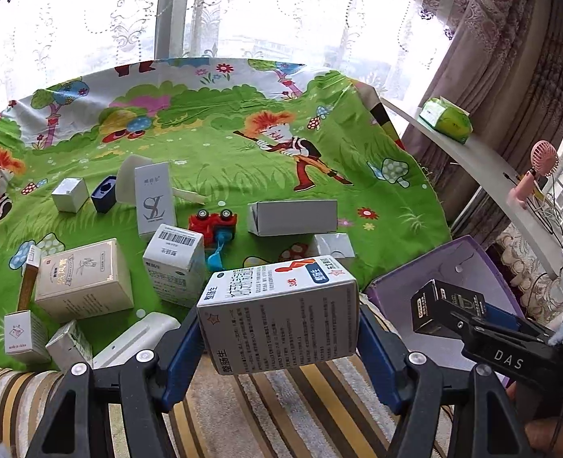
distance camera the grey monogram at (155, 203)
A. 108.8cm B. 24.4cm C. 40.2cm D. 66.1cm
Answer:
B
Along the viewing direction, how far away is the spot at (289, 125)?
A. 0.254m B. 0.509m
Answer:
B
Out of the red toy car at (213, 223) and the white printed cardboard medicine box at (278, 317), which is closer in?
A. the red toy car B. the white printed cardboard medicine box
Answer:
B
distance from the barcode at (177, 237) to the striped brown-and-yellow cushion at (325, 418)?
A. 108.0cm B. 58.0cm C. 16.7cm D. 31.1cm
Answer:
C
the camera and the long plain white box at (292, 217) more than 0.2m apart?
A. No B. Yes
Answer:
B
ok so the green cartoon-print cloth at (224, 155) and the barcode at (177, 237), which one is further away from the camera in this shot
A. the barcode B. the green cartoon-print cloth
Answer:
B
